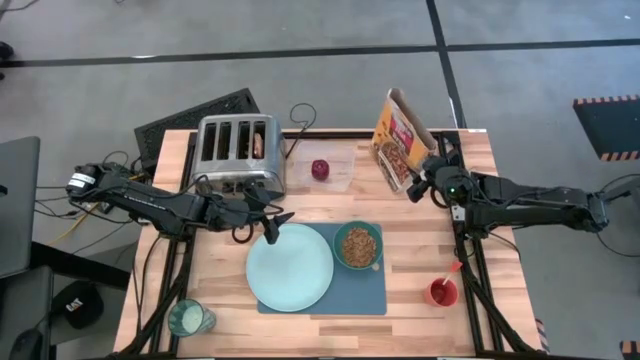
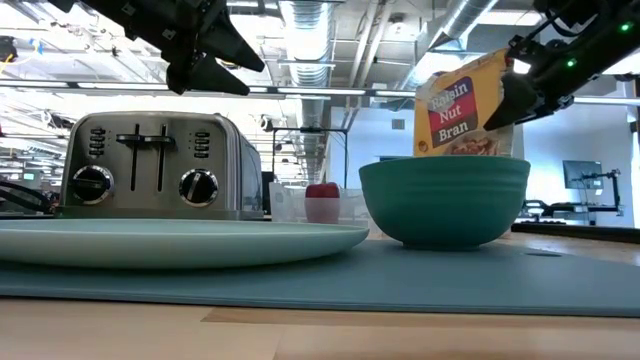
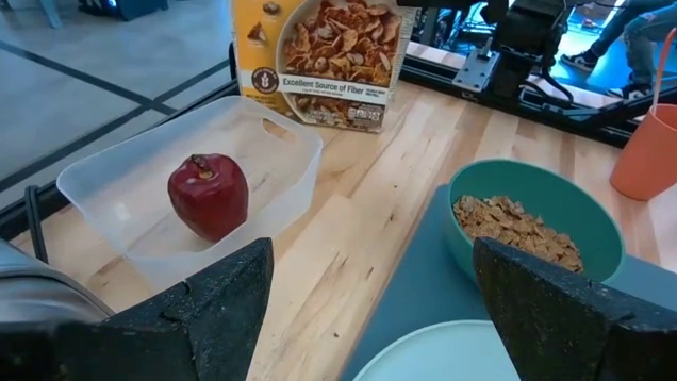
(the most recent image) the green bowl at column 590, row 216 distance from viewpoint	0.317m
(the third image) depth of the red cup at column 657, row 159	0.396m
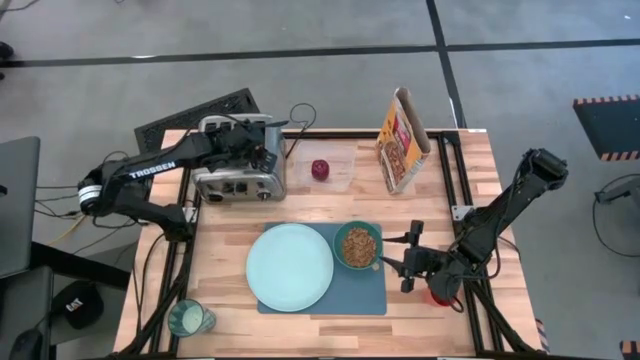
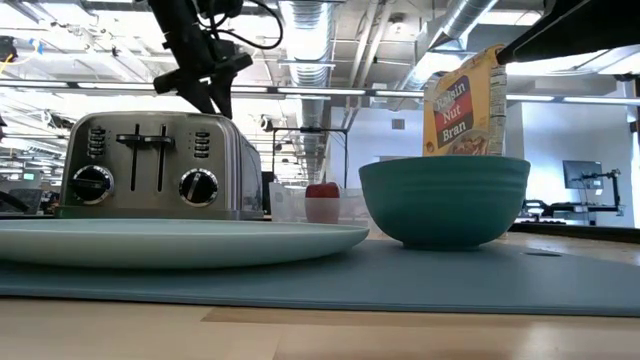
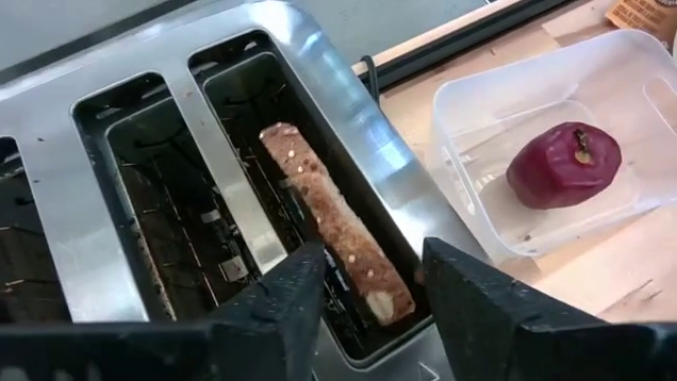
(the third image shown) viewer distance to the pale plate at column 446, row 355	0.262m
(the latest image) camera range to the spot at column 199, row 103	0.137m
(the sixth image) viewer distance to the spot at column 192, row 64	0.146m
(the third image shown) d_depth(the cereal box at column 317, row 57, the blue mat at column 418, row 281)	0.120m
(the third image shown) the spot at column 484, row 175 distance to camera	0.352m
